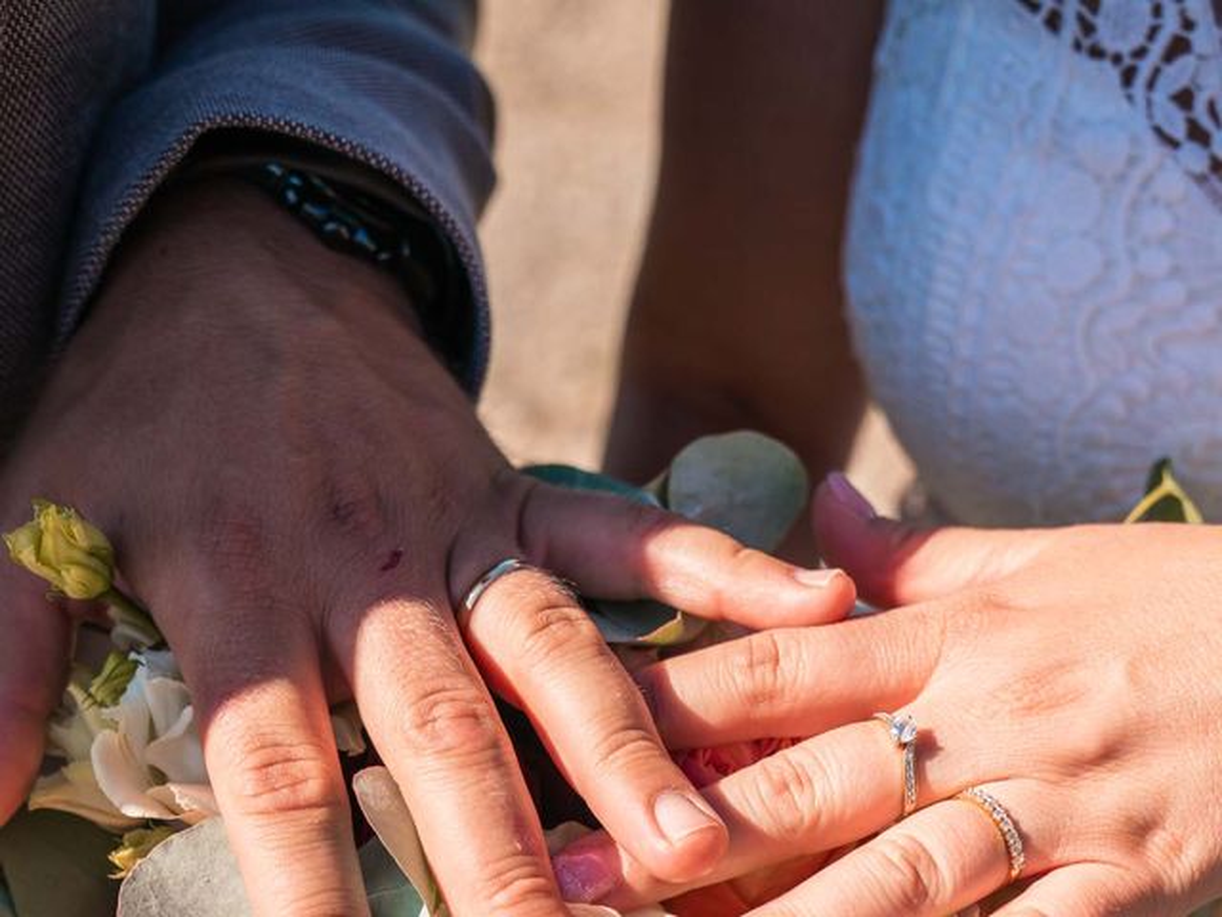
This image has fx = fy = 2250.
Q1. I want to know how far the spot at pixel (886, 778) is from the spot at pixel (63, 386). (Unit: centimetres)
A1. 18.6

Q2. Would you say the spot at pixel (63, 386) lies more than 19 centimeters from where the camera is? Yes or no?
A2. Yes

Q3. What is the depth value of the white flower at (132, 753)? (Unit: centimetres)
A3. 41.0

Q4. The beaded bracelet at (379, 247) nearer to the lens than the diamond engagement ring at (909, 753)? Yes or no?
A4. No

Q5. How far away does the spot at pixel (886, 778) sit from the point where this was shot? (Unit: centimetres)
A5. 41.1

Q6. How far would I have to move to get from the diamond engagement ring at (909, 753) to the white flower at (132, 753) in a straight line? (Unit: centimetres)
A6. 14.2

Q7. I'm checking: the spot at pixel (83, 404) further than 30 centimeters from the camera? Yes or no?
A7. Yes

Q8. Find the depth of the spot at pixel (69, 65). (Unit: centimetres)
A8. 46.5

